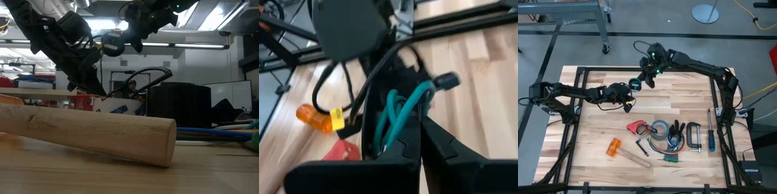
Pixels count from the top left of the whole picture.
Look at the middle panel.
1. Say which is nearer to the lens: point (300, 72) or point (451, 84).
point (451, 84)
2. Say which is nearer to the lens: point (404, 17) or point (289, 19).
point (404, 17)
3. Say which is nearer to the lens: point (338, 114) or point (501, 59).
point (338, 114)
